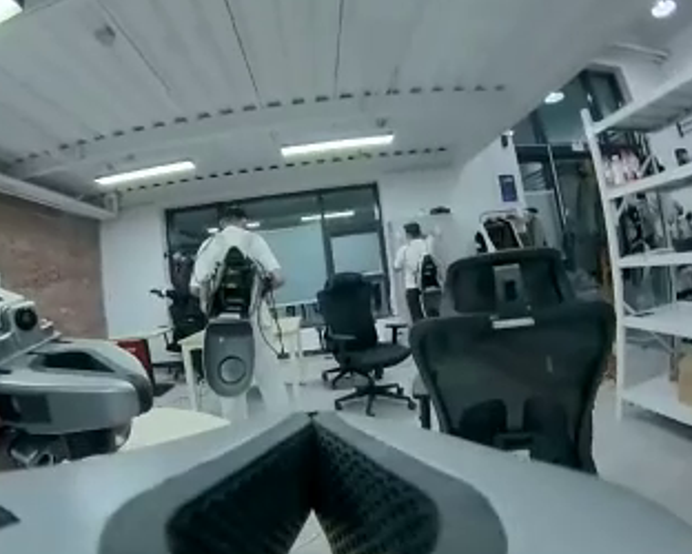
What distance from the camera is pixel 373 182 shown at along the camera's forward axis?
17.045 feet

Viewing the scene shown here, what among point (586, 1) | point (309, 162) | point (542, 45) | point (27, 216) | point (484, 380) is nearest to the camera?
point (484, 380)

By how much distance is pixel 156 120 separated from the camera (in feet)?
9.61

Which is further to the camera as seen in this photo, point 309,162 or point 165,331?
point 309,162

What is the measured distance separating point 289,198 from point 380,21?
3.37 m

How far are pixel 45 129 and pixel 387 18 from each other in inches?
134.99

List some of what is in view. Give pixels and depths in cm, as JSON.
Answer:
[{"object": "black chair", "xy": [511, 351], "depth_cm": 84.6}]

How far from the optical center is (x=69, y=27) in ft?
4.64

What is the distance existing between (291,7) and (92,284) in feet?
16.35

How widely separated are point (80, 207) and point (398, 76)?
456.8 cm

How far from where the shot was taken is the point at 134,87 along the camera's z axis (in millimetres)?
2285

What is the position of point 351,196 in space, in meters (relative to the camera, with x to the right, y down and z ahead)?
(0.098, -1.277, 5.234)

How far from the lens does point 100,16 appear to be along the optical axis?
1.43 m

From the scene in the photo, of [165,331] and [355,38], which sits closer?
[355,38]

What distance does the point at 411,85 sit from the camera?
3.17 m

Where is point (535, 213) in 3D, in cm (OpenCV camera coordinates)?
(303.3, -95.2, 500.6)

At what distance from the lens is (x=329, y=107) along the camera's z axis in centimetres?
326.8

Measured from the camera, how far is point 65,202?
359.6 centimetres
